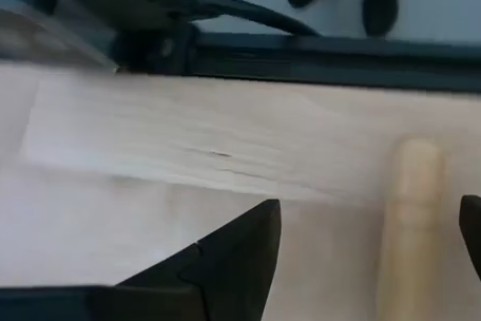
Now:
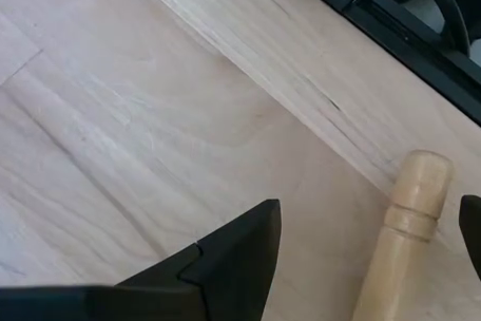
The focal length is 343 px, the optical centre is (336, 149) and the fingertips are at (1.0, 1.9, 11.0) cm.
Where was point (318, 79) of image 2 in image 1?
[199, 143]
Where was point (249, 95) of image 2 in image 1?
[153, 193]
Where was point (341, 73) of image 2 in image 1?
[215, 124]
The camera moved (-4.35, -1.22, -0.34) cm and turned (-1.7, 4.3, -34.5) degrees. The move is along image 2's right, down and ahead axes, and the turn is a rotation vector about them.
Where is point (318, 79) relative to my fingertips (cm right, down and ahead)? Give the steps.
Same point in image 1: (199, 143)
Lens distortion: small
With the camera's turn undone = (199, 143) rotated by (1.7, -4.3, 34.5) degrees = (201, 46)
Disparity in x = 201 - 318 = -117 px
Pixels from centre = 201 - 336 = -135 px
Depth = (focal length * move right - pixels from centre * move ahead) / disparity = (343 * (-4.35) - (-135) * (-0.34)) / (-117) = (-1492.05 - 45.9) / (-117) = -1537.95 / (-117) = 13.1 cm
Right of the camera = (x - centre x) * depth / focal length = (318 - 336) * 13.1 / 343 = -0.7 cm
Down from the camera = (y - centre y) * depth / focal length = (79 - 149) * 13.1 / 343 = -2.7 cm
Offset = (right, down, depth) - fingertips = (-0.7, -2.7, 13.1) - (1.0, 1.9, 11.0) = (-1.7, -4.6, 2.1) cm
Is that point where the fingertips would close? no
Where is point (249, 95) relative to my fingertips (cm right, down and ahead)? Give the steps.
Same point in image 1: (153, 193)
Lens distortion: small
With the camera's turn undone = (153, 193) rotated by (1.7, -4.3, 34.5) degrees = (130, 61)
Disparity in x = 130 - 249 = -119 px
Pixels from centre = 130 - 336 = -206 px
Depth = (focal length * move right - pixels from centre * move ahead) / disparity = (343 * (-4.35) - (-206) * (-0.34)) / (-119) = (-1492.05 - 70.04) / (-119) = -1562.09 / (-119) = 13.1 cm
Right of the camera = (x - centre x) * depth / focal length = (249 - 336) * 13.1 / 343 = -3.3 cm
Down from the camera = (y - centre y) * depth / focal length = (95 - 149) * 13.1 / 343 = -2.1 cm
Offset = (right, down, depth) - fingertips = (-3.3, -2.1, 13.1) - (1.0, 1.9, 11.0) = (-4.3, -4.0, 2.1) cm
Is that point where the fingertips would close? no
